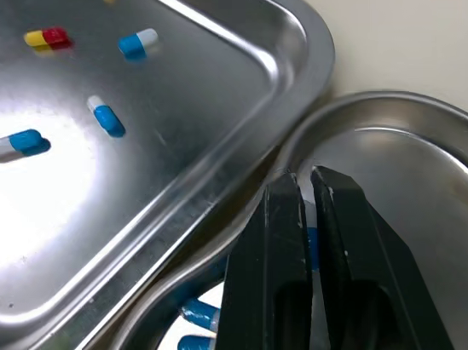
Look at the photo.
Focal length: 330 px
Which one's nearer, the blue-white capsule @ (133, 44) or the steel tray @ (97, 209)?
The steel tray is in front.

Give me a length estimate for the blue-white capsule @ (133, 44).
around 2.1 centimetres

distance the blue-white capsule @ (133, 44) and the steel tray @ (97, 209)
Roughly 9.2 centimetres.

What's the minimum gripper opening that fits around the blue-white capsule @ (133, 44)?
That'd be about 1.2 centimetres.

